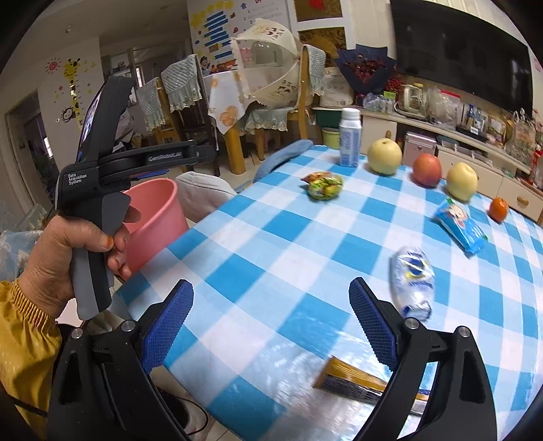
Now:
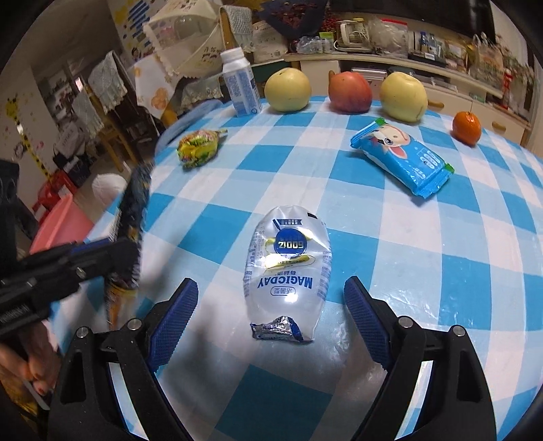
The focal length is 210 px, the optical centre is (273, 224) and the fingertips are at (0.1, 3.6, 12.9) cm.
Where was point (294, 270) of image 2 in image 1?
[423, 280]
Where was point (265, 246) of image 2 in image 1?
[405, 266]
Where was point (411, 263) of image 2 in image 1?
[466, 287]
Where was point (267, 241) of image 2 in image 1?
[406, 263]
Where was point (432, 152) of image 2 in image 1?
[477, 226]
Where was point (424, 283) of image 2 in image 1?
[472, 300]
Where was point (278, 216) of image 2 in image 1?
[409, 251]
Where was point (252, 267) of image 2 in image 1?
[400, 277]
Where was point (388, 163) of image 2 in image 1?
[454, 230]
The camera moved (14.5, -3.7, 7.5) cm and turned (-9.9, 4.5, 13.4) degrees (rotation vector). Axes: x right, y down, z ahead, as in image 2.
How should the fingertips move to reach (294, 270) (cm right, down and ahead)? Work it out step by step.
In image 1: (423, 280)
Lens distortion: too large to triangulate
Depth by eye ≈ 12.6 cm
Right of the camera = (x - centre x) · depth / focal length = (294 - 273) · 12.6 / 210 = 1.3 cm
Down from the camera = (y - centre y) · depth / focal length = (270 - 224) · 12.6 / 210 = 2.8 cm
Offset = (right, down, depth) - fingertips = (1.3, 2.8, 12.6) - (0.1, 3.6, 12.9) = (1.2, -0.8, -0.3) cm
If I closed now, would that point be between the fingertips? yes
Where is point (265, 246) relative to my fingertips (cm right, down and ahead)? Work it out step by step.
In image 1: (405, 266)
Lens distortion: too large to triangulate
Depth by eye ≈ 14.4 cm
Right of the camera = (x - centre x) · depth / focal length = (265 - 273) · 14.4 / 210 = -0.5 cm
Down from the camera = (y - centre y) · depth / focal length = (246 - 224) · 14.4 / 210 = 1.5 cm
Offset = (right, down, depth) - fingertips = (-0.5, 1.5, 14.4) - (0.1, 3.6, 12.9) = (-0.6, -2.1, 1.5) cm
If I closed now, would that point be between the fingertips? no
